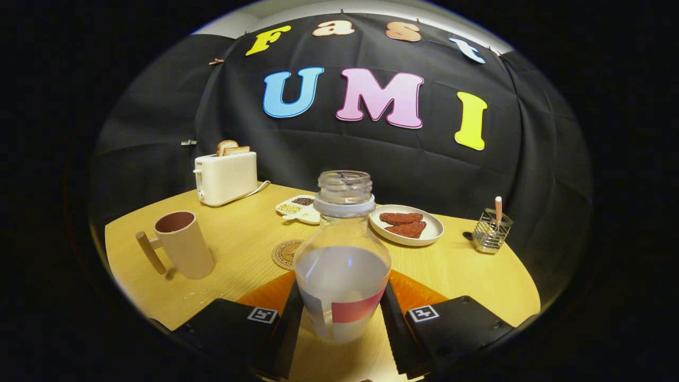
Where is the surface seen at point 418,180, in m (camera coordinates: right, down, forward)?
(0.296, -0.079, 0.636)

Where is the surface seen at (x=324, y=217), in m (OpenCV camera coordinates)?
(-0.010, 0.012, 0.092)

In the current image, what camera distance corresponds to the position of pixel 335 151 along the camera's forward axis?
0.67 m

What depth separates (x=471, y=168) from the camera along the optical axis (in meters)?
0.57

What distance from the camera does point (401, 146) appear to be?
0.61 meters

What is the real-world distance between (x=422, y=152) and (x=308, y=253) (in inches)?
25.33

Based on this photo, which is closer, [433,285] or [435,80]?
[433,285]

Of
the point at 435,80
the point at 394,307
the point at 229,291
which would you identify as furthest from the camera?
the point at 435,80

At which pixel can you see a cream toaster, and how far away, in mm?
[225,177], 436 mm

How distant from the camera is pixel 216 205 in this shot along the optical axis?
16.93 inches

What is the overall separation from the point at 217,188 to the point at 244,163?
136 millimetres

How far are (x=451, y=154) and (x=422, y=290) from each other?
665mm

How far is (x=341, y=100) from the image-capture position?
589mm

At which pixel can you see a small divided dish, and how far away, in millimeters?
(298, 207), 449 millimeters

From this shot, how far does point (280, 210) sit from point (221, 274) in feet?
0.84

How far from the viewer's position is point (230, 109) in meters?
0.69

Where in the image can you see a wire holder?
(491, 231)

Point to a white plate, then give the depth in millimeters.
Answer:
(407, 225), 401 millimeters

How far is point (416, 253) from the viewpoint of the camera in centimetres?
30.9

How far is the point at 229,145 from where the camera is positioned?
48.6cm

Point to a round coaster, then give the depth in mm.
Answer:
(285, 253), 269 mm

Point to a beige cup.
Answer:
(181,244)

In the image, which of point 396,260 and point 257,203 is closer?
point 396,260
